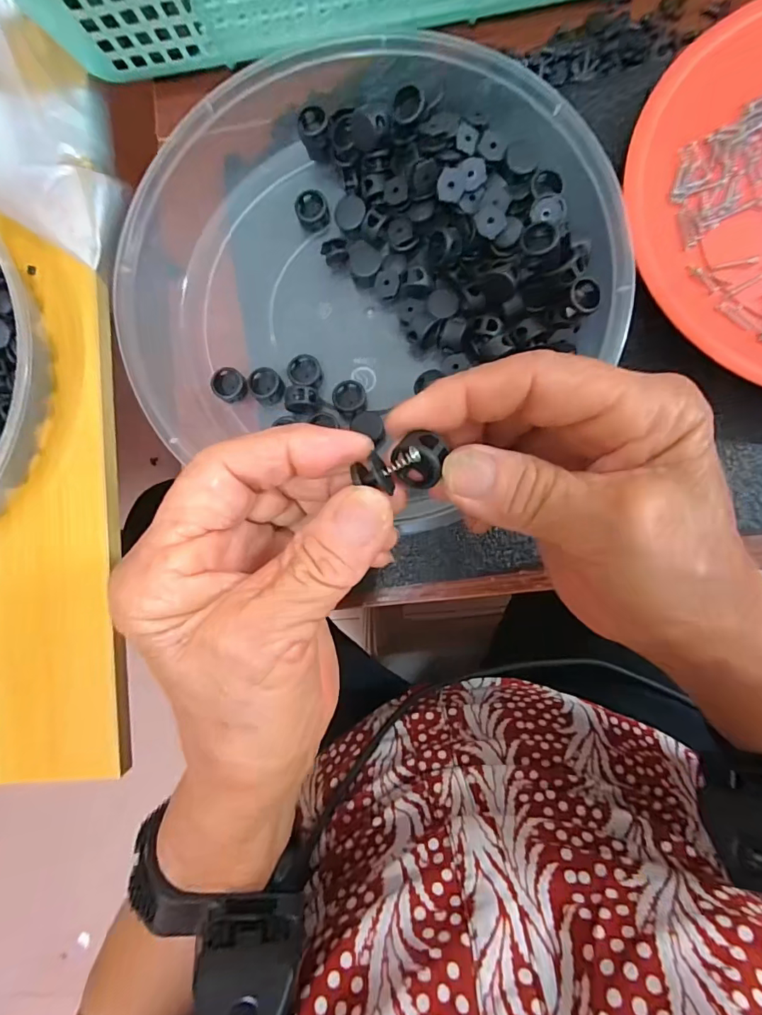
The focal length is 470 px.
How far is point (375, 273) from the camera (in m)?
0.218
